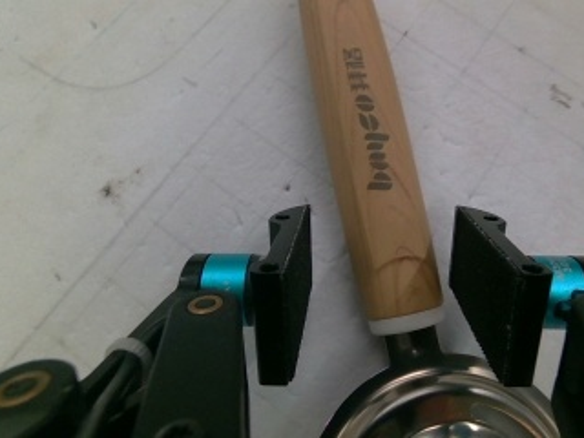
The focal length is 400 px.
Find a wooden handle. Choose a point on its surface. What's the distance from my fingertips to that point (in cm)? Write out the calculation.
Where the fingertips would meet: at (378, 245), depth ~ 11.4 cm
Wooden handle: at (351, 70), depth ~ 10.6 cm
Ahead = object depth - fingertip depth = 10.6 - 11.4 = -0.8 cm
Right of the fingertips ~ -0.8 cm
Down from the fingertips ~ -4.8 cm
Straight-line distance = sqrt(ahead**2 + right**2 + down**2) = sqrt((-0.8)**2 + (-0.8)**2 + (-4.8)**2) = 4.9 cm
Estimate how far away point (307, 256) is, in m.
0.091
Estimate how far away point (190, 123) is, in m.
0.124
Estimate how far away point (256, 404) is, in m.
0.106
